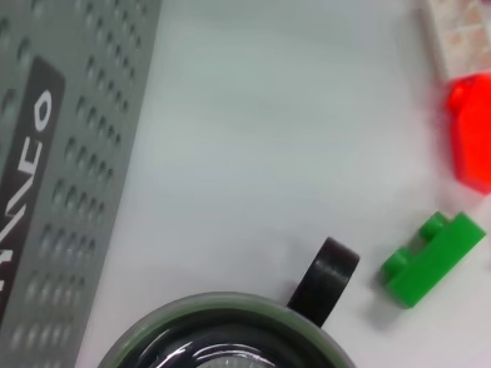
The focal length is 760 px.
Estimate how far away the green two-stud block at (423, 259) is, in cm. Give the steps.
Real span: about 3.2 cm
Edge pixels: (390, 293), (467, 216)
Apparent span = sqrt((467 - 390)^2 + (293 - 216)^2) = 109 px
Distance = focal length * real span / apparent span = 760 * 3.2 / 109 = 22.3 cm
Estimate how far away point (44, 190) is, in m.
0.164
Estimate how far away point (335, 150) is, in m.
0.248
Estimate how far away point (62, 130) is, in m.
0.169
